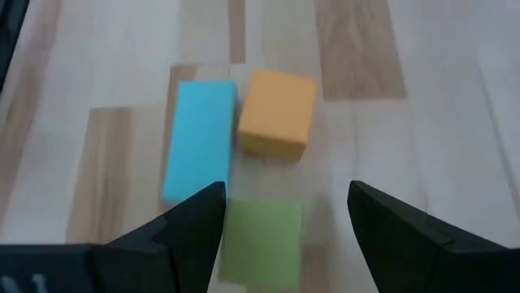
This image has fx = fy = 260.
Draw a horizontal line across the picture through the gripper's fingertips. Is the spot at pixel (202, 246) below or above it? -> Below
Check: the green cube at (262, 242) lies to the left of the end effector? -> Yes
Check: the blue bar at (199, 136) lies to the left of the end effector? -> Yes
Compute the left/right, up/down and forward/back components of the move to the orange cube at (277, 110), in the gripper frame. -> 5 mm to the left, 31 mm up and 14 mm forward
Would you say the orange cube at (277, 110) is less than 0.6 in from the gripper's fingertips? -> No
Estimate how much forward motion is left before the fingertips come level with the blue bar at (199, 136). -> 21 mm
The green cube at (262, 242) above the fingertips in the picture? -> No
